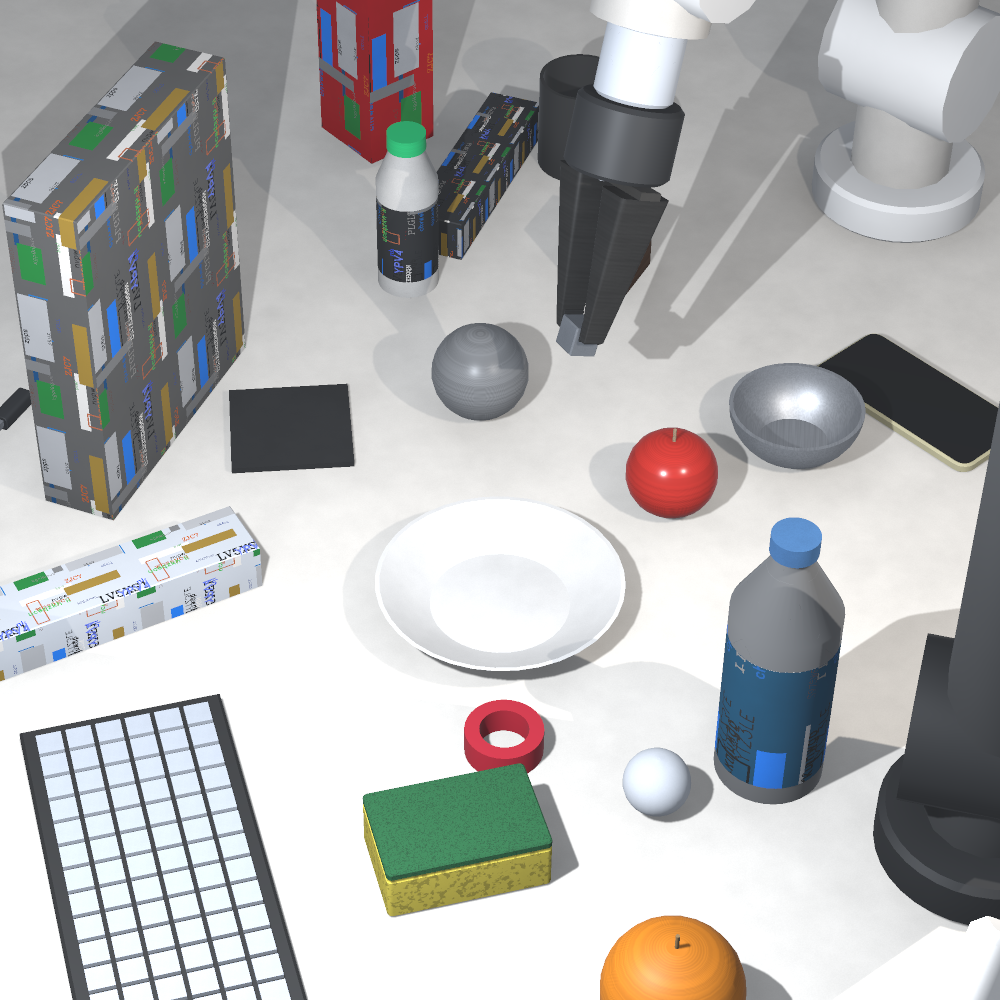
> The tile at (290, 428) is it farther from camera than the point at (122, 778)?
Yes.
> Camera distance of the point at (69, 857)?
Approximately 153 cm.
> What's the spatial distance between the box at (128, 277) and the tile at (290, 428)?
Somewhere around 20 cm.
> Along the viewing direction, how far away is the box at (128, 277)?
Around 169 cm.
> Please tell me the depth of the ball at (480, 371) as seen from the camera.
That's 181 cm.
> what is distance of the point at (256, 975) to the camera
Estimated at 146 cm.
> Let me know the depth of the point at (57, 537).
I'd estimate 176 cm.
